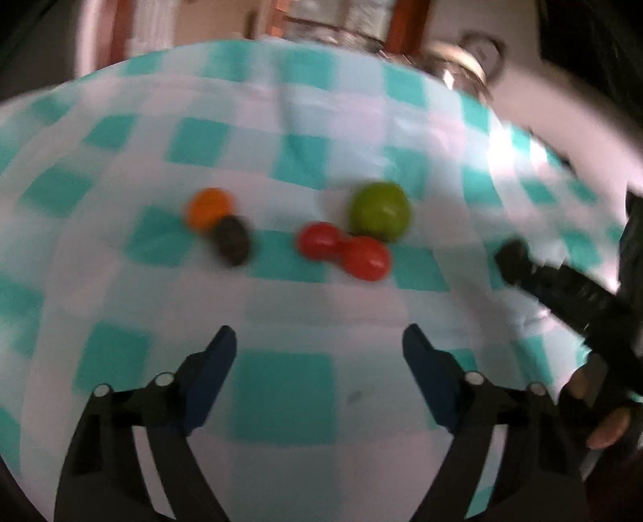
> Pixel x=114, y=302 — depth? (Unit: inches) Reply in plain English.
Around 5 inches.
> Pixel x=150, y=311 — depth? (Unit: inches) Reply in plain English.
Around 5 inches.
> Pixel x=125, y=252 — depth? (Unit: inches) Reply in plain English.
Around 6 inches.
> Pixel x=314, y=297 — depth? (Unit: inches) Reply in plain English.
Around 7 inches.
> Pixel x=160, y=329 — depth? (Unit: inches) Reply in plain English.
Around 5 inches.
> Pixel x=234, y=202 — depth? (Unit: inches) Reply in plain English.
Around 8 inches.
